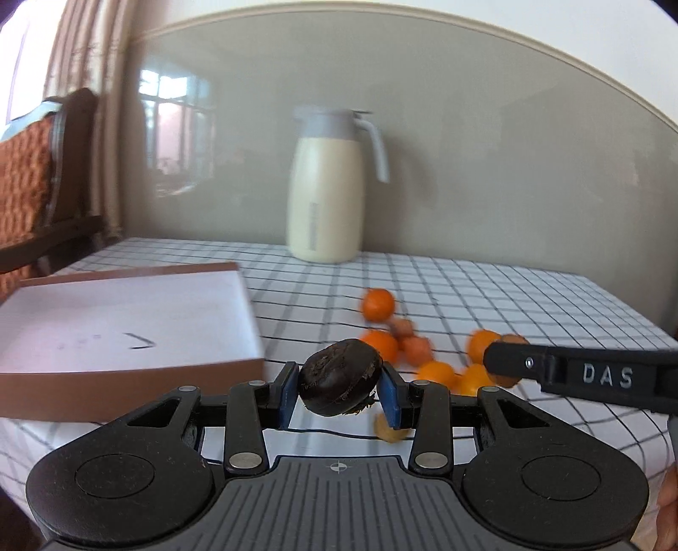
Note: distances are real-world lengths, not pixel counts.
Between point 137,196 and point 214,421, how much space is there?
0.79 meters

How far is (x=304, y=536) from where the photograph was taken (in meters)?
0.04

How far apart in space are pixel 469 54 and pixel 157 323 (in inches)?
29.90

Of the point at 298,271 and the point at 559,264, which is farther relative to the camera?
the point at 559,264

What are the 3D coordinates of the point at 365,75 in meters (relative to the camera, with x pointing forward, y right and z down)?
(0.541, 0.055, -0.451)

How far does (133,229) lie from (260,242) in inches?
14.28

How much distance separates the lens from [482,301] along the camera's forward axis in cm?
44.0

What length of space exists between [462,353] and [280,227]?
485 millimetres

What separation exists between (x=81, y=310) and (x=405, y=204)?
1.986 feet

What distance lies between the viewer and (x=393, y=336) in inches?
11.82

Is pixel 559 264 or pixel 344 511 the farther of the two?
pixel 559 264

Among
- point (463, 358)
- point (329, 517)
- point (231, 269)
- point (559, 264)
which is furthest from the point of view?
point (559, 264)

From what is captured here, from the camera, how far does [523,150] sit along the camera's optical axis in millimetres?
567

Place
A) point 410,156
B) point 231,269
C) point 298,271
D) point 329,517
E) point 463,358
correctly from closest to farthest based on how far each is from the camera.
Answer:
point 329,517 < point 463,358 < point 231,269 < point 298,271 < point 410,156

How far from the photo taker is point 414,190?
2.041 ft

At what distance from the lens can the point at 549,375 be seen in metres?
0.09

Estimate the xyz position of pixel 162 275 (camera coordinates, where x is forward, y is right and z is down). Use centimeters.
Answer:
(34.4, -21.5, -2.2)

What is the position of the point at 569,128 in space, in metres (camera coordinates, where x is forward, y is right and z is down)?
(0.528, 0.550, -0.393)

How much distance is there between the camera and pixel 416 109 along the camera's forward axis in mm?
560

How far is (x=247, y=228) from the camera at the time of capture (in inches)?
26.42

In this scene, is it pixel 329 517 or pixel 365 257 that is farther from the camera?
pixel 365 257

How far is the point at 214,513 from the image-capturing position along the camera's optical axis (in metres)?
0.04

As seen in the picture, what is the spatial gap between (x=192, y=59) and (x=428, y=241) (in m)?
0.70
